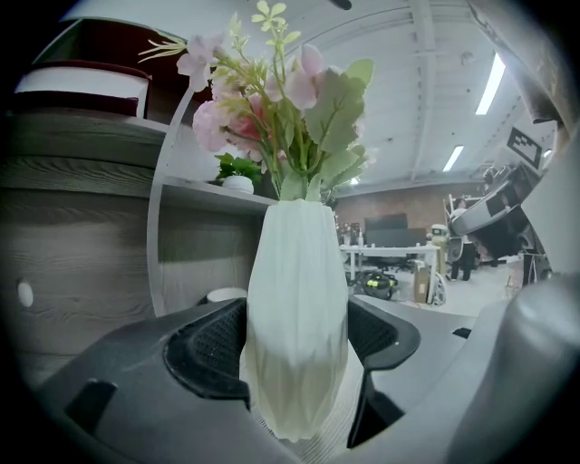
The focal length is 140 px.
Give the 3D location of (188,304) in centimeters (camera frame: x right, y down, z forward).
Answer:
(-21.4, 14.7, 22.2)

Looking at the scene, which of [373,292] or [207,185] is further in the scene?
[373,292]

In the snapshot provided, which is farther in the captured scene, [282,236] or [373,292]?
[373,292]

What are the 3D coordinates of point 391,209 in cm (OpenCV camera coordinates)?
(316.4, -72.9, 378.5)

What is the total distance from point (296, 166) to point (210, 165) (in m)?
0.30

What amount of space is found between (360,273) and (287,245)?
7.780ft

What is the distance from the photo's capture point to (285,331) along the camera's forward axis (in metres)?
0.06

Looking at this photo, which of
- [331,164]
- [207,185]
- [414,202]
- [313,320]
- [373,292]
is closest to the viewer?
[313,320]

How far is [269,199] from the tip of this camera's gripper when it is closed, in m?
0.19

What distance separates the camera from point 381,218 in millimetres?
2043

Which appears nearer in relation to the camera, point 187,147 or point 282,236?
point 282,236

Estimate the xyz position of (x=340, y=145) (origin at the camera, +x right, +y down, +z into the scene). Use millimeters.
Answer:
(32, -58, 80)

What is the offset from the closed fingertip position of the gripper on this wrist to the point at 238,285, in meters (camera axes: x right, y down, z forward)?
(-0.145, 0.082, 0.210)

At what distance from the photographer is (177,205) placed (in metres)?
0.20

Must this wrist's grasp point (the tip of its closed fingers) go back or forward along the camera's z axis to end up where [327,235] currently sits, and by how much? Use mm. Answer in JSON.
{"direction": "back", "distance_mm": 28}

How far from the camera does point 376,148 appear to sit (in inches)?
106.07

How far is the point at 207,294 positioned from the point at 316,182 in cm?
31.4

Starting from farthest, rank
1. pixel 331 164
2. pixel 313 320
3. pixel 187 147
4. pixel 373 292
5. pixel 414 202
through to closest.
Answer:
pixel 414 202 > pixel 373 292 > pixel 187 147 > pixel 331 164 > pixel 313 320

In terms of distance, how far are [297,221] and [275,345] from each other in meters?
0.07

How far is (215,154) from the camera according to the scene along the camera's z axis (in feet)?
0.93

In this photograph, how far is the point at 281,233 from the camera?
2.95 inches

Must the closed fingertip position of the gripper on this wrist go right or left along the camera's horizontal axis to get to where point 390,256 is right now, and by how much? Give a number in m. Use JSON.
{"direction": "right", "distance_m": 1.547}

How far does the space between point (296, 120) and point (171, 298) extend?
33.4cm

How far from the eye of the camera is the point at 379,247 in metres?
2.01

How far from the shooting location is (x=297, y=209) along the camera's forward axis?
0.255 feet

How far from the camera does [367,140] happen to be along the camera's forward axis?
2549 mm

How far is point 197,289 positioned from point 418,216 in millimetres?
5214
